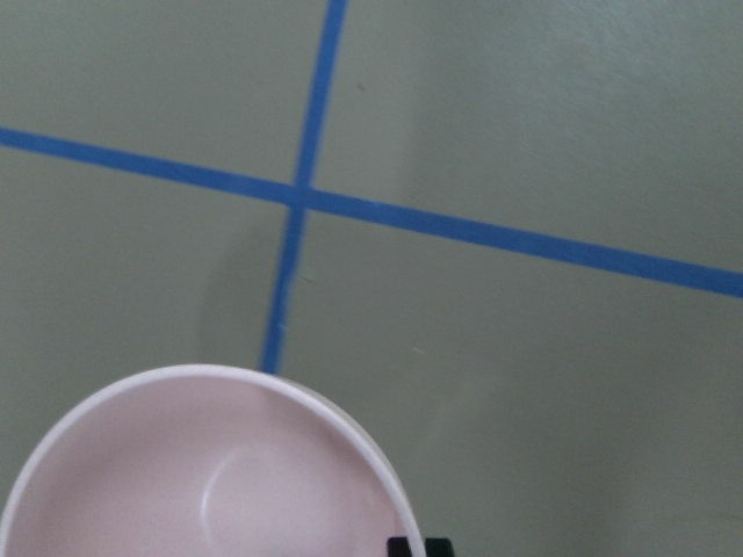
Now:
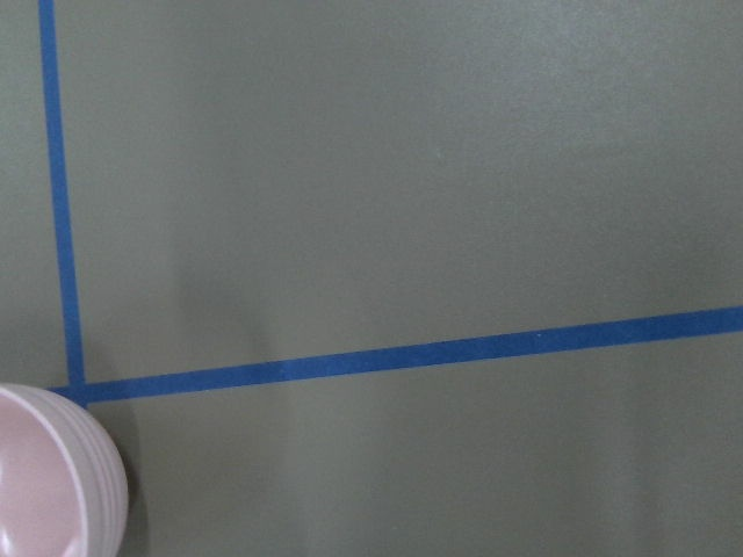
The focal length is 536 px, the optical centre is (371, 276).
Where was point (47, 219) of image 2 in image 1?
out of view
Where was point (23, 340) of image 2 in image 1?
out of view
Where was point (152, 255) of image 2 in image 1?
out of view
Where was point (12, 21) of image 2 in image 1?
out of view
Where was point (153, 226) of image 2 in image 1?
out of view
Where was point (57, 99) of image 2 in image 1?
out of view
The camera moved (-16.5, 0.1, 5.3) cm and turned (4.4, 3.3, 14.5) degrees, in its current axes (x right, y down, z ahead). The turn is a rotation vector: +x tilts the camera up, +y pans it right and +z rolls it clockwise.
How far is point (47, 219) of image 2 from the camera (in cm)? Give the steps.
In image 1: out of view, so can't triangulate
Depth ≈ 29.4 cm
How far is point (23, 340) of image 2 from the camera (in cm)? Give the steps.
In image 1: out of view, so can't triangulate
Depth ≈ 29.4 cm
